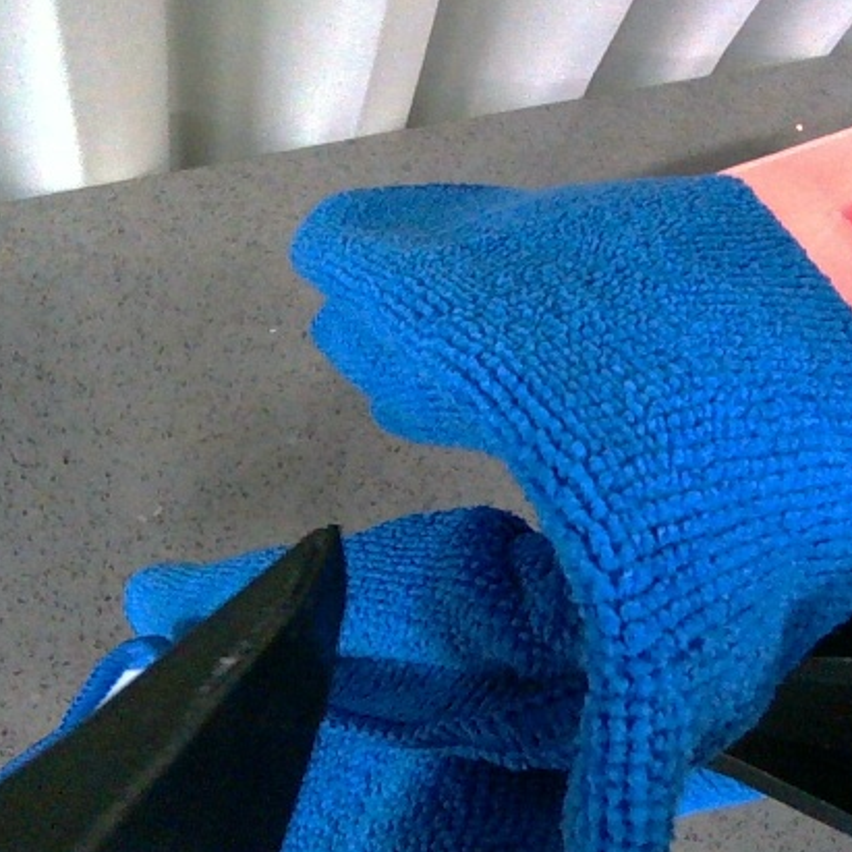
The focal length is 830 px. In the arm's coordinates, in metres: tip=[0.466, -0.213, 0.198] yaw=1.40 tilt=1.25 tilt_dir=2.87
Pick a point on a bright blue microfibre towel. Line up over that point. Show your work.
Bright blue microfibre towel: at (728, 465)
Going straight down, the gripper lands at: (623, 564)
Error right in the picture ~ 0.004 m
Error up in the picture ~ 0.002 m
Picture right, in the arm's axes = (cos(yaw), sin(yaw)) = (cos(1.40), sin(1.40)) = (0.170, 0.985)
Picture up, in the arm's axes = (-sin(yaw), cos(yaw)) = (-0.985, 0.170)
Move = error right * picture right + error up * picture up = 0.004 * (0.170, 0.985) + 0.002 * (-0.985, 0.170) = (-0.001, 0.004) m
Goal = tip + move = (0.466, -0.213) + (-0.001, 0.004) = (0.465, -0.209) m
Length of the move = sqrt((-0.001)**2 + 0.004**2) = 0.004 m
Lined up before moving (within 0.02 m)? 0.004 < 0.02, so yes
